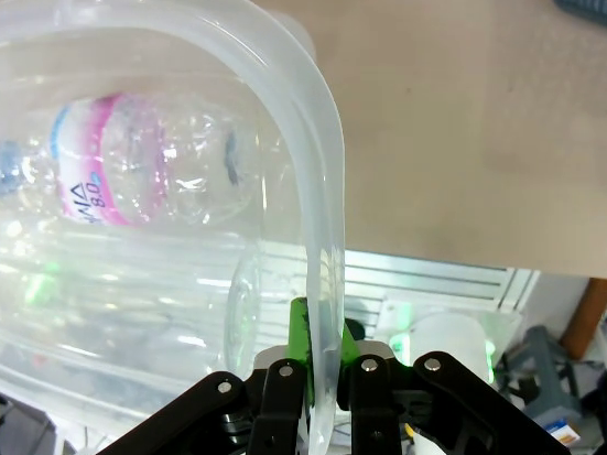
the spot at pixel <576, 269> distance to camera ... 37cm
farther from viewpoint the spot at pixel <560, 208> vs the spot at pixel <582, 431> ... The spot at pixel <582, 431>
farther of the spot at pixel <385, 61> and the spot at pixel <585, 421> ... The spot at pixel <585, 421>
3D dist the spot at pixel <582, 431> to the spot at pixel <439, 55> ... 267cm
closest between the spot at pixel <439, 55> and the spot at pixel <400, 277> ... The spot at pixel <439, 55>
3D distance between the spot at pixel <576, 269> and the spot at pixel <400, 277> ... 27cm
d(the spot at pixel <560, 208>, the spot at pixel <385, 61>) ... 22cm
